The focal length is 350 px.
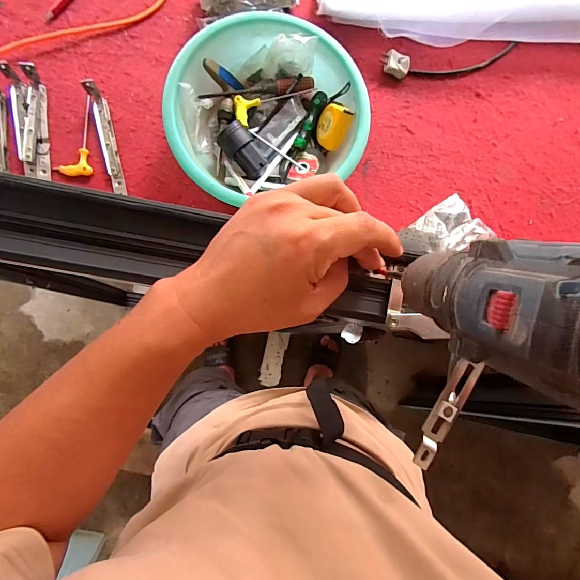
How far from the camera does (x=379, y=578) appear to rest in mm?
235

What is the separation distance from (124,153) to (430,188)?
1.865ft

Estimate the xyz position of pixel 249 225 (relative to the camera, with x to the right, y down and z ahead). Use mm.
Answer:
(-27, -43, 234)

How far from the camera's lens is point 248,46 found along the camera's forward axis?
23.79 inches

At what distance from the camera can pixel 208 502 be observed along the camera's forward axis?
0.289m

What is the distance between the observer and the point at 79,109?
0.636 metres

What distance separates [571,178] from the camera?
0.710 m

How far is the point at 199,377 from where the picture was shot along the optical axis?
883 millimetres

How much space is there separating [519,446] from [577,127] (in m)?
1.321

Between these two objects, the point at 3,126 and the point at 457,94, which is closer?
the point at 3,126

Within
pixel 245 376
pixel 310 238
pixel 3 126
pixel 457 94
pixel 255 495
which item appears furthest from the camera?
pixel 245 376

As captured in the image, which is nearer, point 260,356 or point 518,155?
point 518,155

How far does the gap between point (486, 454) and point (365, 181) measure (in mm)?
1445

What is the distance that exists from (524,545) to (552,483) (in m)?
0.287

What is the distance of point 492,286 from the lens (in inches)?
5.37

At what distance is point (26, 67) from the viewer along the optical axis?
0.598m

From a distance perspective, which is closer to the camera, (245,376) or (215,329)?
(215,329)

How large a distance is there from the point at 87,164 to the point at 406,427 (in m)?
1.438

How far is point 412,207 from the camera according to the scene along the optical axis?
67.0 centimetres

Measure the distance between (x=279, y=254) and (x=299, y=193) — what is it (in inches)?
2.15

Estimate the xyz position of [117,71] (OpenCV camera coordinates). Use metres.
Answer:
(-0.316, -0.401, 0.648)

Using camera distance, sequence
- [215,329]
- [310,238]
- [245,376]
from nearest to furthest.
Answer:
[310,238] < [215,329] < [245,376]

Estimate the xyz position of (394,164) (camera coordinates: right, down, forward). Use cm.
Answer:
(20.0, -24.1, 67.8)
